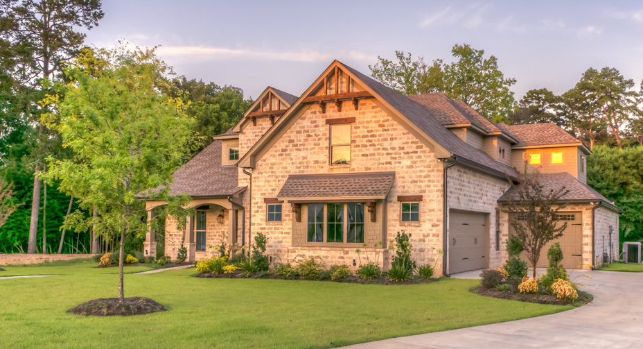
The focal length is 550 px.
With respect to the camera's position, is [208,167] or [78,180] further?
[208,167]

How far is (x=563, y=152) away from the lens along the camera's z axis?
87.7ft

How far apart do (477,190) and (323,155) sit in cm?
607

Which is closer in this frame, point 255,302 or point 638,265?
point 255,302

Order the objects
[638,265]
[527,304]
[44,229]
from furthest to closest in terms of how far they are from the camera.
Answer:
[44,229] > [638,265] > [527,304]

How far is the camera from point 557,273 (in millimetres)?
13984

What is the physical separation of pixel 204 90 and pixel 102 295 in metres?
33.6

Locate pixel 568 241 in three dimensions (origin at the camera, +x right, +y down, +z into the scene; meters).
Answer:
(10.22, 2.75, 22.79)

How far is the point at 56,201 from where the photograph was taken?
3237 centimetres

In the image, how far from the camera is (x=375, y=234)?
18615 mm

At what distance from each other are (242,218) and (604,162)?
26.2 metres

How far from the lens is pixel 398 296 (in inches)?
546

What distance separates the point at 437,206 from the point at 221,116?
1081 inches

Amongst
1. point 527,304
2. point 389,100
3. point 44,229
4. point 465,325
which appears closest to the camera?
point 465,325

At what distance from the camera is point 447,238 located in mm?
18411

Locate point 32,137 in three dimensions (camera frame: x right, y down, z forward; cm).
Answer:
(-1714, -222, 3252)

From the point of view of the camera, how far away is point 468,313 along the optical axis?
1116 cm

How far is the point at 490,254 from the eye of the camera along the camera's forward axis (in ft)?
73.5

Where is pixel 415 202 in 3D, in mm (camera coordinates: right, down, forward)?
(3166, 958, 18549)

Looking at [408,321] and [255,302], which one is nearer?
[408,321]

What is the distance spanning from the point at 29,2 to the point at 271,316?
29.8 meters

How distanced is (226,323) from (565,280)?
868cm

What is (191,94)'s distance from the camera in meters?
45.0
